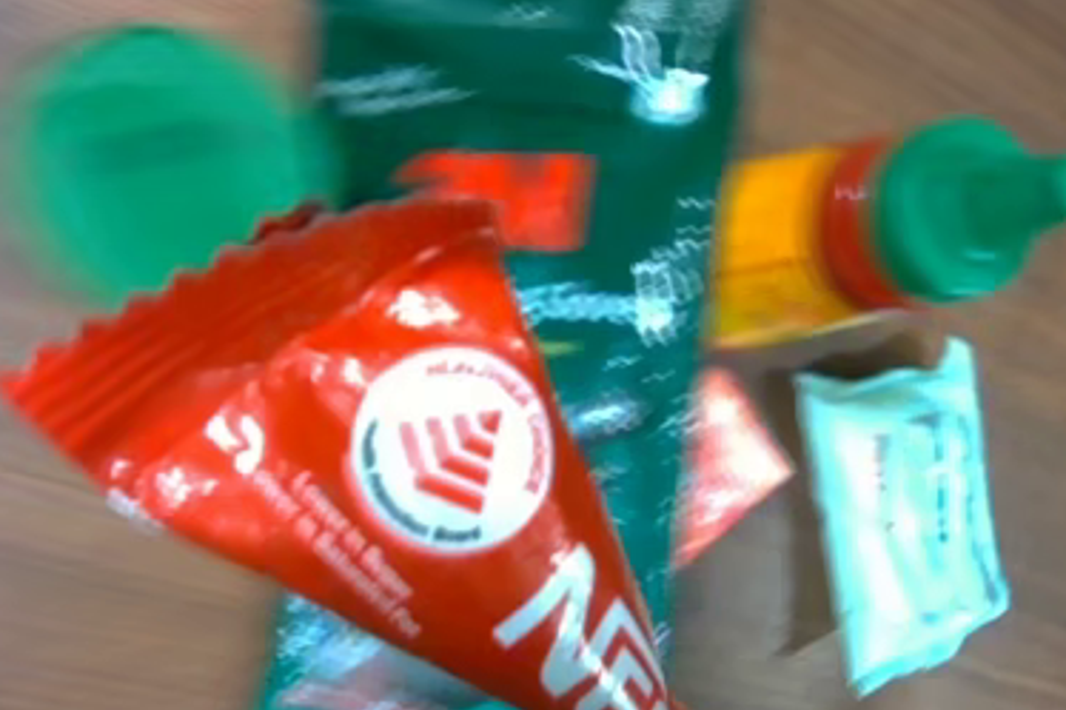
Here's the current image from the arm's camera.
Operator: If the camera wanted to lean toward the green lid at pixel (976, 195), which way would it lean, right or left?
Robot: right
Operator: Raising the minimum range of a depth filter until one of the pale teal packet at pixel (893, 426) or the green lid is dropped, which goes first?
Robot: the green lid
Operator: To get the green lid out of the picture by the longest sideways route, do I slide it left or right?
Robot: left
Operator: Pulled directly away from the camera, would the pale teal packet at pixel (893, 426) lead the way ahead of the green lid?
Robot: yes
